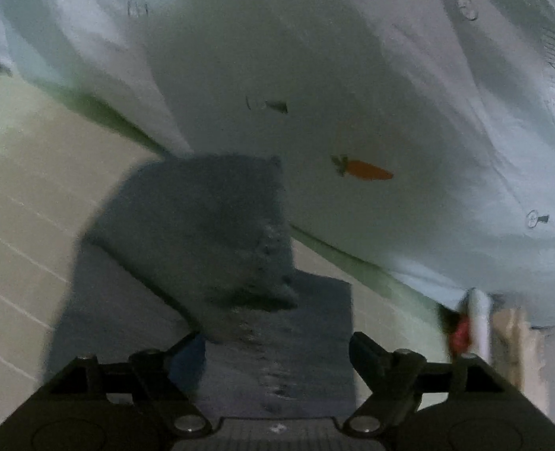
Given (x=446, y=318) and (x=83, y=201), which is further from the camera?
(x=446, y=318)

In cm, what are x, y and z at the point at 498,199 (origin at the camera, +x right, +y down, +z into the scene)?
(26.5, -4.3, 28.9)

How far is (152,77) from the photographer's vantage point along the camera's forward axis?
29.7cm

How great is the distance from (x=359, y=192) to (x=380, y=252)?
0.447 ft

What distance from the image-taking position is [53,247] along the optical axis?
0.23 m

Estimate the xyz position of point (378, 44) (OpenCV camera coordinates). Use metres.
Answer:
(0.087, -0.165, 0.219)

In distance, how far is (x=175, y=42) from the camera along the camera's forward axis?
0.27m

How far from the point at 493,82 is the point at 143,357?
337 mm

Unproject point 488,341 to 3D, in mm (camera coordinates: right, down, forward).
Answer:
(413, 206, 440)

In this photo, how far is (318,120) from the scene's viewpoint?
0.30 metres

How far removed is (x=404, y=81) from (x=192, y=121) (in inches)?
9.27

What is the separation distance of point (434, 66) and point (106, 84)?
36.6 centimetres

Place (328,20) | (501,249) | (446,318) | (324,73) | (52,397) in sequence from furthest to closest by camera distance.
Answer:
(446,318) → (501,249) → (324,73) → (328,20) → (52,397)

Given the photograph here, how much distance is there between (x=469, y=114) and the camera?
233 millimetres

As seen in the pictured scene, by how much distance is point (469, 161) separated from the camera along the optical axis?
26.6 centimetres

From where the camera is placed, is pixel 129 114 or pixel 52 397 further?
pixel 129 114

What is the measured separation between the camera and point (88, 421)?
1.88 inches

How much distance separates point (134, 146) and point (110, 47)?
0.475ft

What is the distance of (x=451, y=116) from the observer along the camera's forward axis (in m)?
0.24

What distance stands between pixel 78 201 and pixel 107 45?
7.62 inches

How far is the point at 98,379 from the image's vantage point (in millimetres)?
71

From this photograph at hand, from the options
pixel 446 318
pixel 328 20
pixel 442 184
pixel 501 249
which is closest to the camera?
pixel 328 20

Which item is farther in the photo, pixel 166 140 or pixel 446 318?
pixel 446 318
